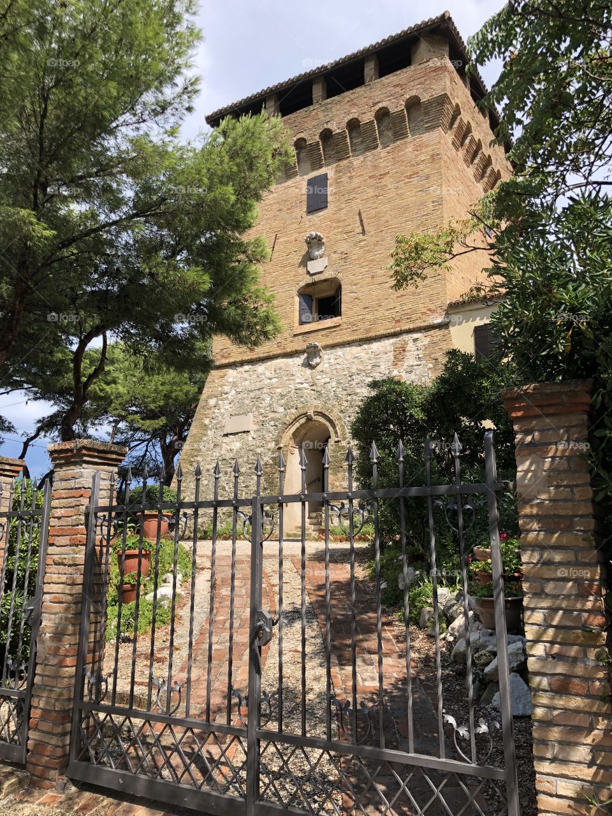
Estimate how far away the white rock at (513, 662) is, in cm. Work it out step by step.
Edges: (486, 681), (524, 645)
Actual span ≈ 37.9 cm
Apparent span = sqrt((524 - 486)^2 + (681 - 645)^2) = 52 px
Focal length ≈ 540 px
Distance = focal length * actual span / apparent span = 540 * 37.9 / 52 = 393.6 cm
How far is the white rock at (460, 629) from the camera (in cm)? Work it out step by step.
Edges: (445, 635), (477, 618)
Actual span ≈ 34.7 cm
Apparent span = sqrt((477 - 445)^2 + (635 - 618)^2) = 36 px
Distance = focal length * actual span / apparent span = 540 * 34.7 / 36 = 520.5 cm
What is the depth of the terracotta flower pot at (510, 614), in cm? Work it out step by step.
Edges: (477, 610), (522, 610)
Actual span ≈ 35.9 cm
Apparent span = 522 - 477 = 45 px
Distance = focal length * actual span / apparent span = 540 * 35.9 / 45 = 430.8 cm
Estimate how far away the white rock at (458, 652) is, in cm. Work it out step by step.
Edges: (461, 638), (459, 663)
Actual span ≈ 21.8 cm
Apparent span = sqrt((461 - 459)^2 + (663 - 638)^2) = 25 px
Distance = focal length * actual span / apparent span = 540 * 21.8 / 25 = 470.9 cm
